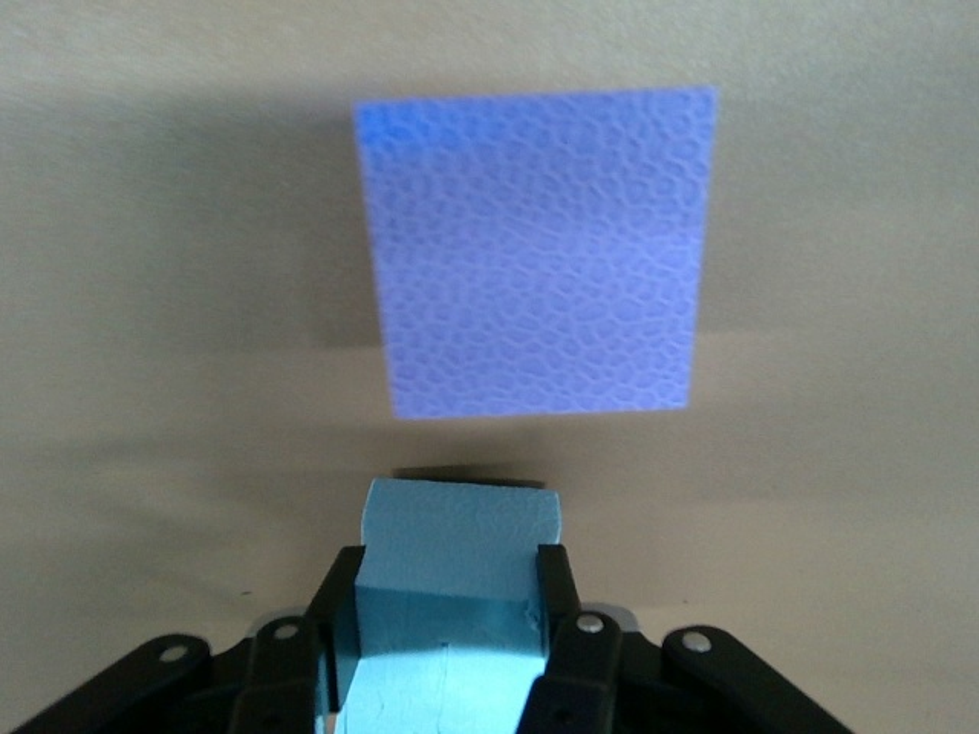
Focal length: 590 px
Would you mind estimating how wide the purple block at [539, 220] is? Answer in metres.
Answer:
Approx. 0.087 metres
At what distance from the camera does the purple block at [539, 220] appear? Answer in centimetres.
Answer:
Approx. 15.4 centimetres
